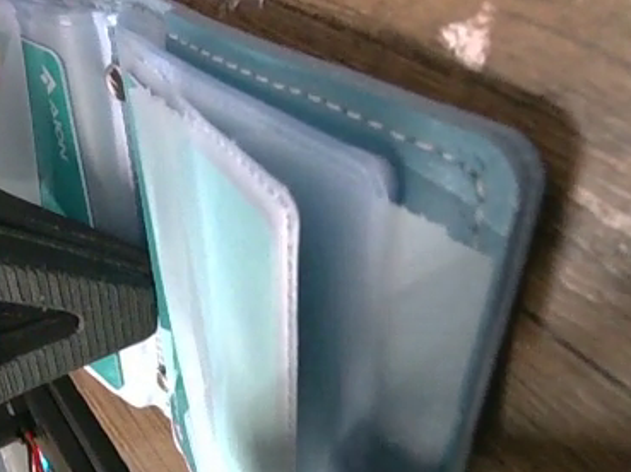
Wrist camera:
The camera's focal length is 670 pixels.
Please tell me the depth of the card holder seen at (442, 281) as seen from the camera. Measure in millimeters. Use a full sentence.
The card holder seen at (442, 281) appears at a camera distance of 68 millimeters.

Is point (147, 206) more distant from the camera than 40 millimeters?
Yes.

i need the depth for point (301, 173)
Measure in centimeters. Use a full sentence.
The distance between the lens and point (301, 173) is 7.7 centimeters.

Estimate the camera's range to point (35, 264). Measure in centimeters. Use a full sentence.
In camera coordinates, point (35, 264) has a depth of 11.2 centimeters.

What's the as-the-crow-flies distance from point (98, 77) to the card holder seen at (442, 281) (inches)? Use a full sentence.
The direct distance between point (98, 77) and the card holder seen at (442, 281) works out to 2.8 inches.

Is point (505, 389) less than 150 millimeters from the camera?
Yes.

